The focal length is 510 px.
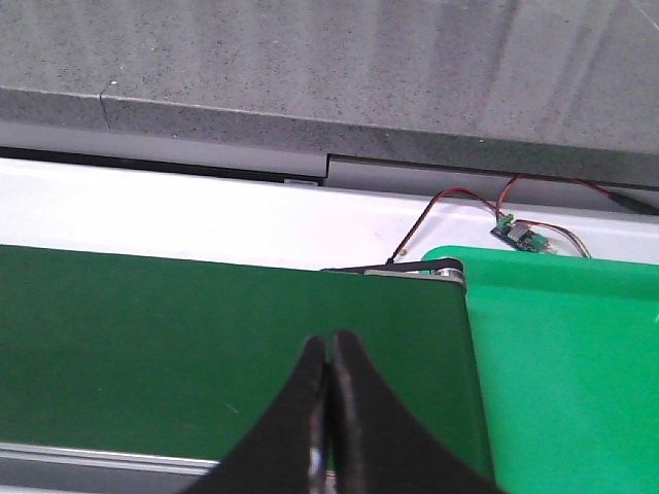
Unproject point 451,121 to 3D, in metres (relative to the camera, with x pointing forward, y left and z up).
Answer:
(0.509, -0.126, 0.113)

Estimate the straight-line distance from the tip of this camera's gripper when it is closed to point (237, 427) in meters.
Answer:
0.20

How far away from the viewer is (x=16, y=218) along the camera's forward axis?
1.638 feet

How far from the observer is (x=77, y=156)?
22.44 inches

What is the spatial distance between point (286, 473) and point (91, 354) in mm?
301

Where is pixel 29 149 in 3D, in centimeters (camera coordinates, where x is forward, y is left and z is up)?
(56.9, 33.0, 9.5)

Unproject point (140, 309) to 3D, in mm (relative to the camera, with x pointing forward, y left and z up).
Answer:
(350, 128, -51)

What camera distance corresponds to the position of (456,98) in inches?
21.46

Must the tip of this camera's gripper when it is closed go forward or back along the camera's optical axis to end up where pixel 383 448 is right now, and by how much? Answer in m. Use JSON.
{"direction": "back", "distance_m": 0.048}

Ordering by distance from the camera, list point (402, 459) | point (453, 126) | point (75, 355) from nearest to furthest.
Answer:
point (402, 459), point (75, 355), point (453, 126)

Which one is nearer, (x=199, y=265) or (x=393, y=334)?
(x=393, y=334)

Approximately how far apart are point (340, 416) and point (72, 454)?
10.29 inches

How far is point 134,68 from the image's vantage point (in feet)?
1.76

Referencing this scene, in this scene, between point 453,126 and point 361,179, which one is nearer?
point 453,126

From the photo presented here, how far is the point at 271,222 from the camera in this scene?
0.52 meters

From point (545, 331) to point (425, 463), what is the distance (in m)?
0.42

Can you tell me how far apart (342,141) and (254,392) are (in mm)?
280

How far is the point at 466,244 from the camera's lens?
20.44 inches

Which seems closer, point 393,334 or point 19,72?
point 393,334

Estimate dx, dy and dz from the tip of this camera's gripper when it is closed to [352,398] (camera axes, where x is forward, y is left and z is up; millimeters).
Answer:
(-33, -1, 5)

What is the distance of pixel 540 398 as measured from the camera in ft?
1.29

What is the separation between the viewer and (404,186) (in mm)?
566

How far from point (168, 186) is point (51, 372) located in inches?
10.66

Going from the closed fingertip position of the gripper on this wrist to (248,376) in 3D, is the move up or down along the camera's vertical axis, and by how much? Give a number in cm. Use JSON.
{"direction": "down", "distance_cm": 5.7}

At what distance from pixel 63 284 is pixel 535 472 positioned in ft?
1.16

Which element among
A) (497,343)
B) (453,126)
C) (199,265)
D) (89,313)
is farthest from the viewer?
(453,126)

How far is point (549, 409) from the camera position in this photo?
1.272ft
